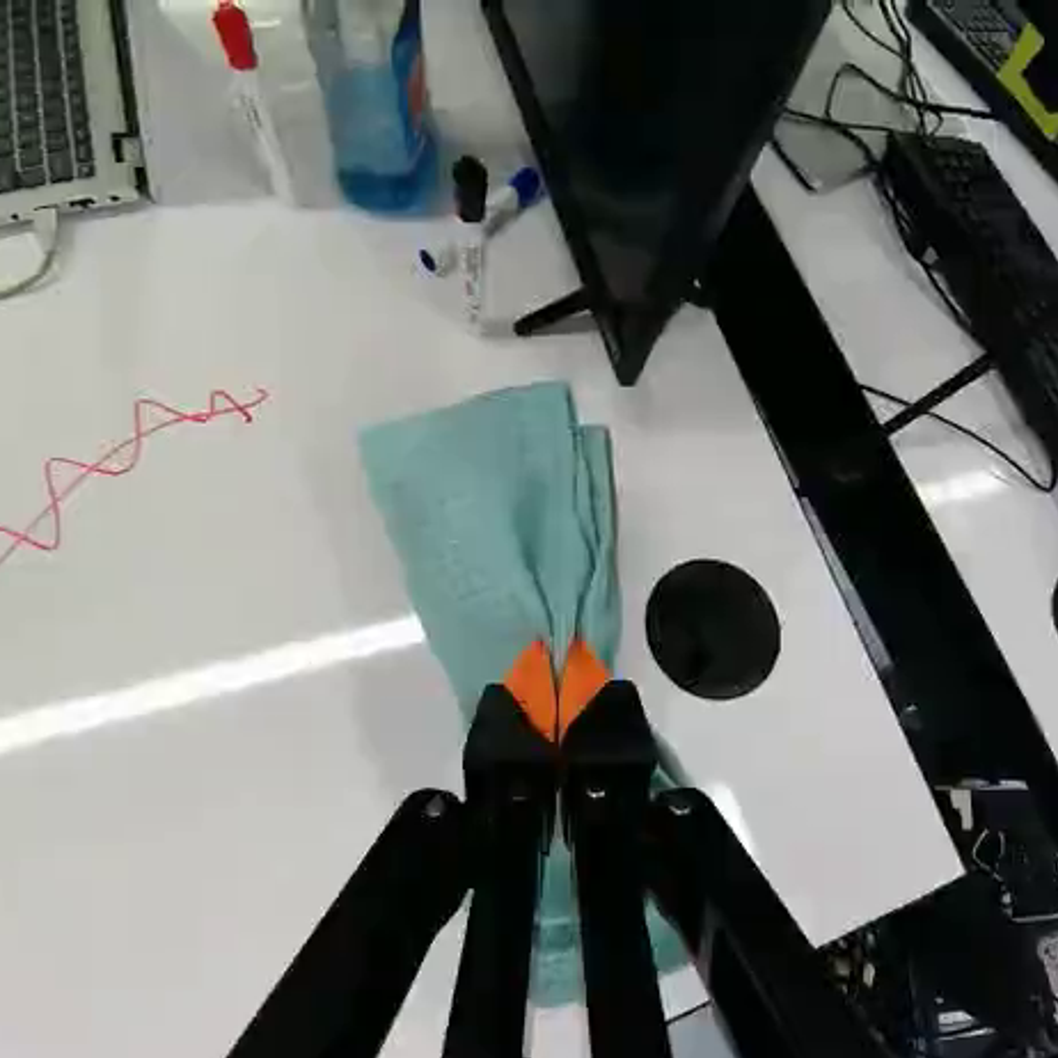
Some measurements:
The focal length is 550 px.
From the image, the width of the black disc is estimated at 3.5 inches.
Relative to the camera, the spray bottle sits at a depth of 13.8 inches.
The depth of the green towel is 7.8 inches.
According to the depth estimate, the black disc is 13.8 inches from the camera.
